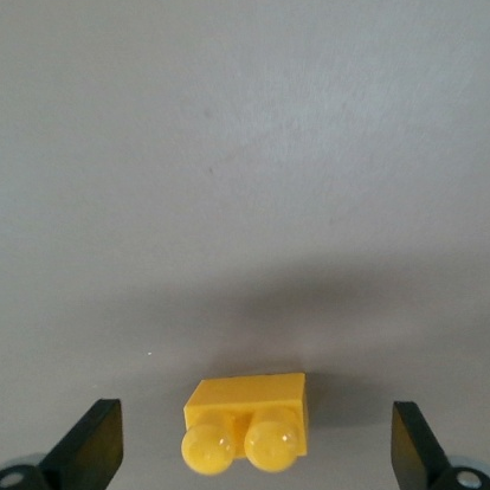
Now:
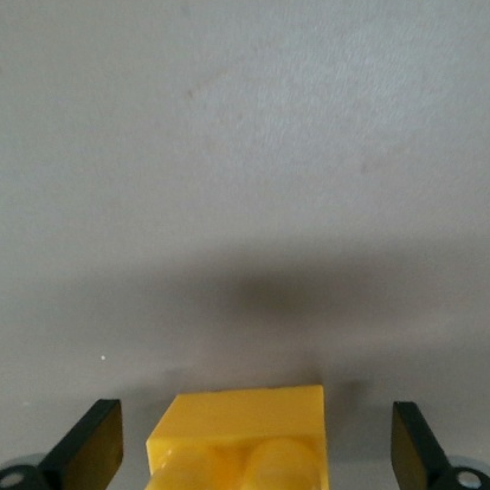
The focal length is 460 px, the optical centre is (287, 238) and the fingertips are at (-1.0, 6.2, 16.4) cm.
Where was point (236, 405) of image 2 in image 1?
[243, 386]
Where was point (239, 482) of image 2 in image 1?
[245, 434]
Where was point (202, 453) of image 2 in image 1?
[220, 416]
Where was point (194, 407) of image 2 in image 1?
[214, 387]
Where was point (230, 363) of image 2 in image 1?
[239, 357]
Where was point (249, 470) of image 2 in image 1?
[251, 426]
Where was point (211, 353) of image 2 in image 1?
[225, 350]
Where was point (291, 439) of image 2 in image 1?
[280, 406]
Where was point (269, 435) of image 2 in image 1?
[265, 403]
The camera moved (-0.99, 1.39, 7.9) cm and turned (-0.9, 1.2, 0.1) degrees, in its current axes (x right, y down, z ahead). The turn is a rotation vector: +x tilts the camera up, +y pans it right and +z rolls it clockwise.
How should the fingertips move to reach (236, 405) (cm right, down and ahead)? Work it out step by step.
In image 1: (243, 386)
Lens distortion: small
Without the rotation = (243, 386) rotated by (0.9, -1.2, -0.1) degrees = (234, 378)
Parallax in y = 378 - 405 = -27 px
Pixels from centre = 378 - 238 = 140 px
Depth = (focal length * move down - pixels from centre * move ahead) / parallax = (460 * 1.39 - 140 * 7.9) / (-27) = (639.4 - 1106) / (-27) = -466.6 / (-27) = 17.3 cm
Right of the camera = (x - centre x) * depth / focal length = (236 - 287) * 17.3 / 460 = -1.9 cm
Down from the camera = (y - centre y) * depth / focal length = (405 - 238) * 17.3 / 460 = 6.3 cm
Offset = (right, down, depth) - fingertips = (-1.9, 6.3, 17.3) - (-1.0, 6.2, 16.4) = (-0.9, 0.1, 0.9) cm
Is that point where the fingertips would close? maybe
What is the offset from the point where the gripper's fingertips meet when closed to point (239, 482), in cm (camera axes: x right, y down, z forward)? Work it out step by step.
In image 1: (245, 434)
Lens distortion: small
Without the rotation = (245, 434) rotated by (0.9, -1.2, -0.1) degrees = (236, 426)
Parallax in y = 426 - 482 = -56 px
Pixels from centre = 426 - 238 = 188 px
Depth = (focal length * move down - pixels from centre * move ahead) / parallax = (460 * 1.39 - 188 * 7.9) / (-56) = (639.4 - 1485.2) / (-56) = -845.8 / (-56) = 15.1 cm
Right of the camera = (x - centre x) * depth / focal length = (239 - 287) * 15.1 / 460 = -1.6 cm
Down from the camera = (y - centre y) * depth / focal length = (482 - 238) * 15.1 / 460 = 8.0 cm
Offset = (right, down, depth) - fingertips = (-1.6, 8.0, 15.1) - (-1.0, 6.2, 16.4) = (-0.6, 1.8, -1.3) cm
Is that point where the fingertips would close? maybe
